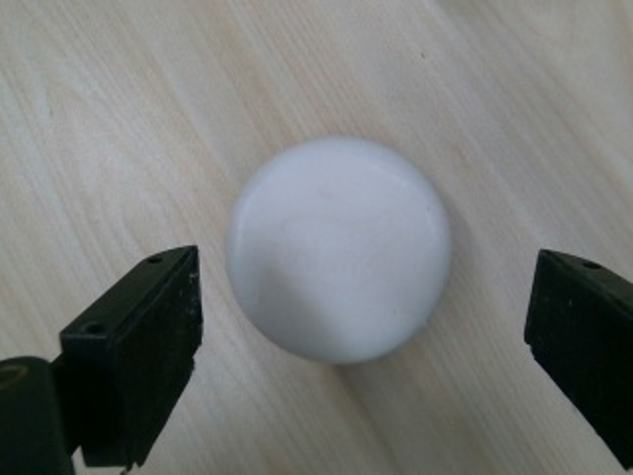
What's the grasp width for the white soap? Answer in a sentence.
=> The span of the white soap from edge to edge is 6.0 cm.
What's the depth to the white soap? Answer in a sentence.
=> In camera coordinates, the white soap has a depth of 11.7 cm.
